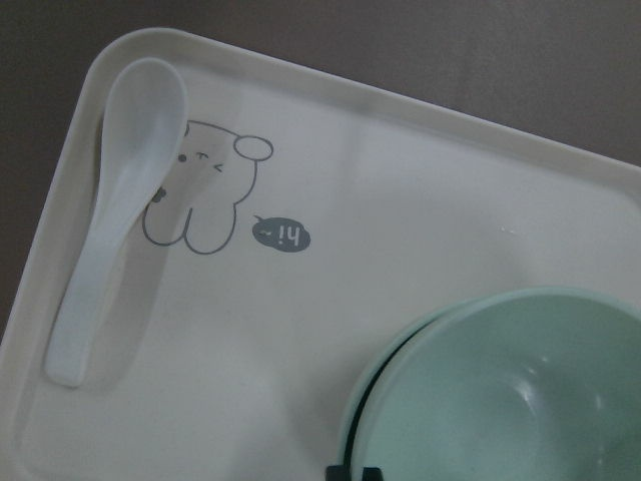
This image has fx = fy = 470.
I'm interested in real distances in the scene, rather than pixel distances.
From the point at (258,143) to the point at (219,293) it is 8 cm.
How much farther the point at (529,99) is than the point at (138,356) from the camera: 4 cm.
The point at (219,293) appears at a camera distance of 22 cm.
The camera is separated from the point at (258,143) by 23 cm.
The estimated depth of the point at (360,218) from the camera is 23 cm.
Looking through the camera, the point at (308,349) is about 22 cm away.
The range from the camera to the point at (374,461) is 18 cm.
